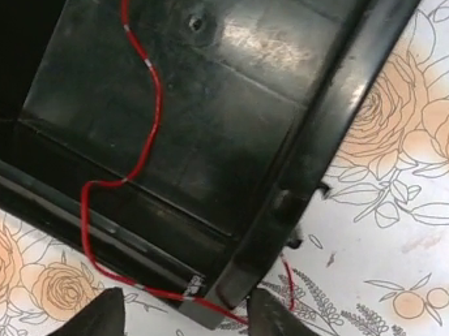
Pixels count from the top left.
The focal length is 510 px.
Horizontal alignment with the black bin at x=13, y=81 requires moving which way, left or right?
Left
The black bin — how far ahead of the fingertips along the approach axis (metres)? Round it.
0.08 metres
